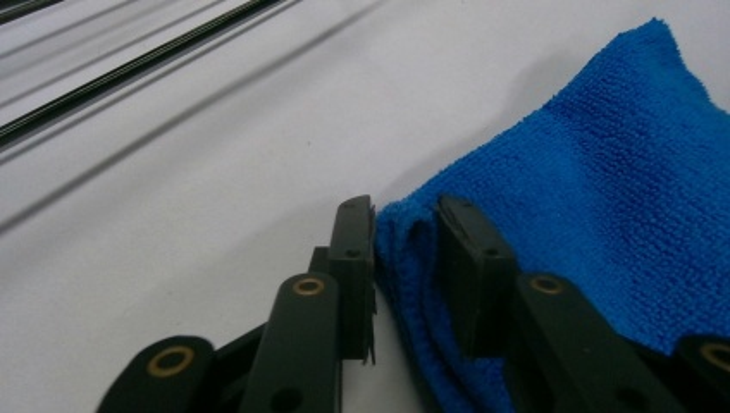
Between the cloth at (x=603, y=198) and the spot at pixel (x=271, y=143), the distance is ten centimetres.
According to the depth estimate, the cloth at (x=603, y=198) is eleven centimetres from the camera.
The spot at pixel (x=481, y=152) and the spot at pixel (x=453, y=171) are one centimetre apart.
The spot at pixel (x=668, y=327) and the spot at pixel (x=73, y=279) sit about sixteen centimetres from each other.
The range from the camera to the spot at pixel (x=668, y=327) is nine centimetres.
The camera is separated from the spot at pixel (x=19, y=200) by eleven centimetres.
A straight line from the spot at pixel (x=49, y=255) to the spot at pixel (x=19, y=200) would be two centimetres long.
